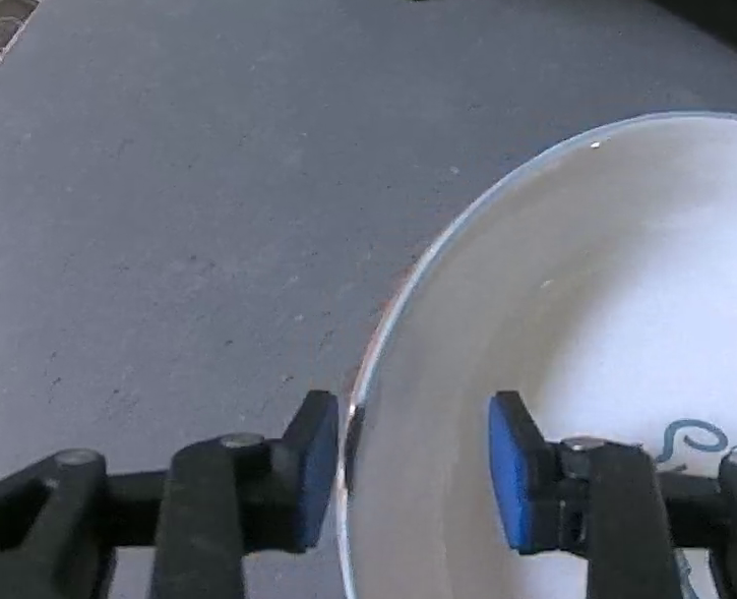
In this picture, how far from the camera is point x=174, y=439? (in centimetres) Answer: 21 cm
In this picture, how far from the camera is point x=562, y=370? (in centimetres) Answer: 19 cm
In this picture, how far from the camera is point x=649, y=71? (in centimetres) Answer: 24 cm
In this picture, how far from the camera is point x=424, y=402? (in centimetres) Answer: 16 cm
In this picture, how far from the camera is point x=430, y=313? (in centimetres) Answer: 16 cm
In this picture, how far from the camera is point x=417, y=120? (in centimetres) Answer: 23 cm
